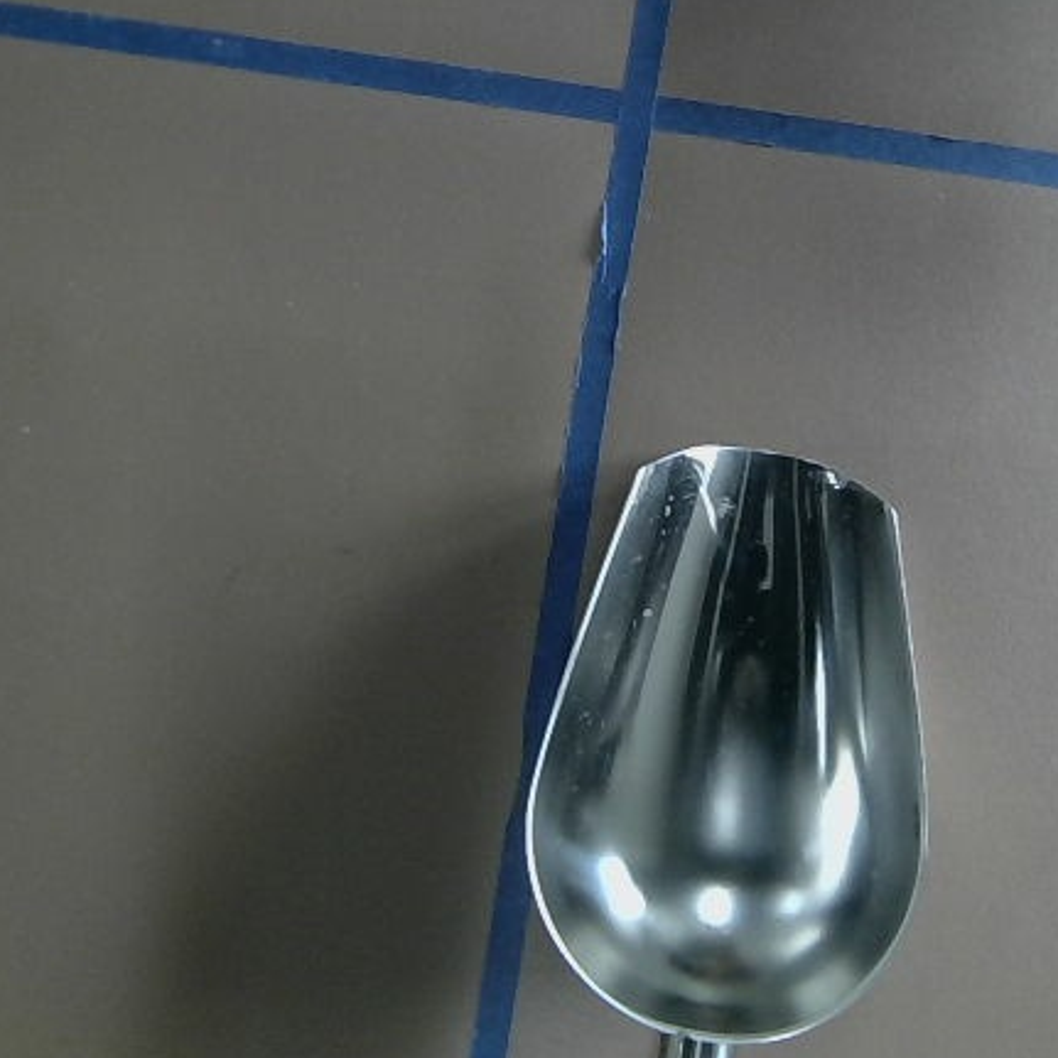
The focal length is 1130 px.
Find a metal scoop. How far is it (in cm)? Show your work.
Location: (727, 821)
Edge pixels: (541, 757), (921, 757)
Apparent size = 921 - 541 = 380 px
Real size ≈ 10.1 cm
Depth = focal length · real size / apparent size = 1130 · 10.1 / 380 = 30.0 cm
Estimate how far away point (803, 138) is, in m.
0.33
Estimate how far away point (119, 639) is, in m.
0.32
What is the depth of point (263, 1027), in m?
0.32
